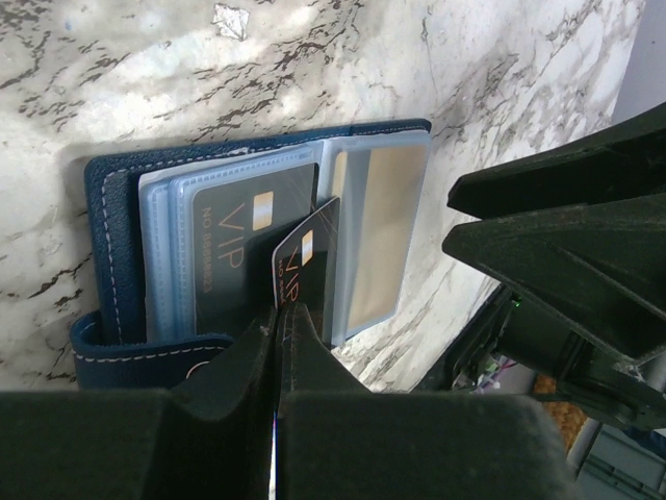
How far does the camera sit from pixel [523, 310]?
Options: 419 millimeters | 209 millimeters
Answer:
419 millimeters
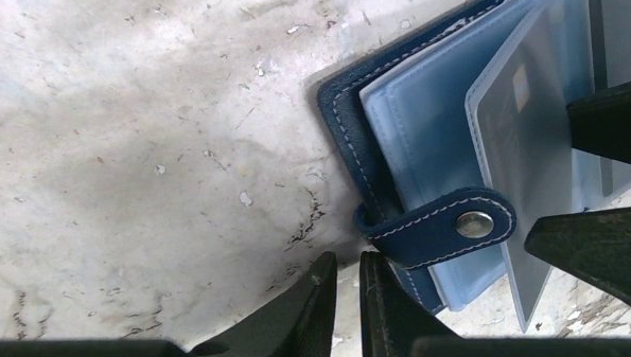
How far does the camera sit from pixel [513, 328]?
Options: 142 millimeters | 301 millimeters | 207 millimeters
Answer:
207 millimeters
